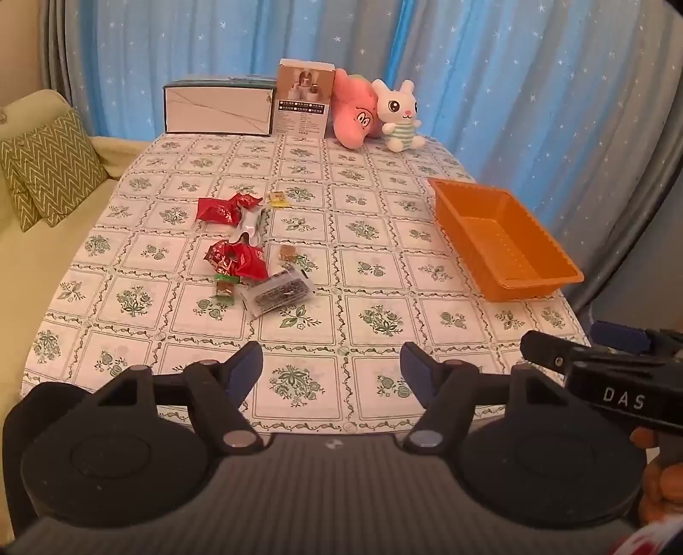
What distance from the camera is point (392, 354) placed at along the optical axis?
0.346 meters

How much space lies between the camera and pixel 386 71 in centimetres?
81.5

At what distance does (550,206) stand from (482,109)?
20.16 inches

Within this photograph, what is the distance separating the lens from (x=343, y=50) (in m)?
0.813

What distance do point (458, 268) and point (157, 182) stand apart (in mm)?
546

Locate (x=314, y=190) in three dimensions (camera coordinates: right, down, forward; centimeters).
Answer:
(-3.4, -14.5, 56.7)

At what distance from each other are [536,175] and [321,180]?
0.901m

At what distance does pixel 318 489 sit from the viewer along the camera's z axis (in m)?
0.047

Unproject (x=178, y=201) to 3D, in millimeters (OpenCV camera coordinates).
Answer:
(-258, -114, 481)

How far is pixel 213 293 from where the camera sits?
1.200ft

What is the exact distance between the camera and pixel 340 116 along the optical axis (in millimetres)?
724

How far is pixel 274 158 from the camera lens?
2.066ft

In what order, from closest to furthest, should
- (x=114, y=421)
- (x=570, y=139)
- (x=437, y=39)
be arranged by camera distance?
1. (x=114, y=421)
2. (x=437, y=39)
3. (x=570, y=139)

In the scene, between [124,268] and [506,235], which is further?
[506,235]

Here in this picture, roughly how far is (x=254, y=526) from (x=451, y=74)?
1077mm

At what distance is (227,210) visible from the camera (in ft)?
1.465

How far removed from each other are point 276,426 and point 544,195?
126.8 cm

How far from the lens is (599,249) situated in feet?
3.292

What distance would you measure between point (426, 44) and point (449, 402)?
3.236 feet

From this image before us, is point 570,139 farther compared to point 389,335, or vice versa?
point 570,139

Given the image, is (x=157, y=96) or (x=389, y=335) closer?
(x=389, y=335)

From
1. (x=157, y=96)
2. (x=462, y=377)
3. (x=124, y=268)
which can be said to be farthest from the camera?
(x=157, y=96)

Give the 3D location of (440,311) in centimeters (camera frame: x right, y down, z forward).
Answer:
(14.2, 5.4, 40.5)
